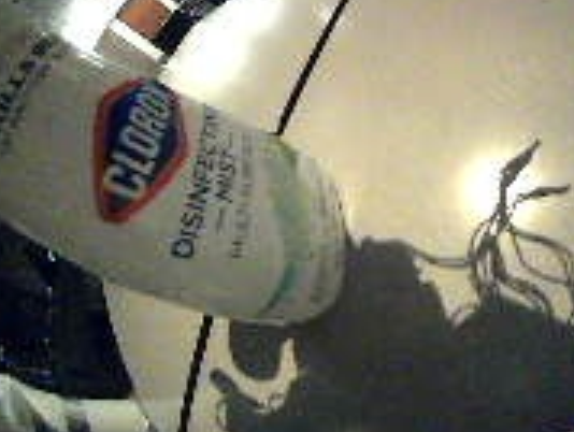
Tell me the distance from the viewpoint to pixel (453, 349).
0.08 metres.
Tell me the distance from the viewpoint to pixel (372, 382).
0.10 metres.
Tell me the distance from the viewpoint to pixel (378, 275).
0.12 metres.
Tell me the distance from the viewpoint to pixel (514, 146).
0.08 metres.
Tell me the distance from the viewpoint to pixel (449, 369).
0.08 metres.
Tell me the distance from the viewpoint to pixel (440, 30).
0.12 metres.
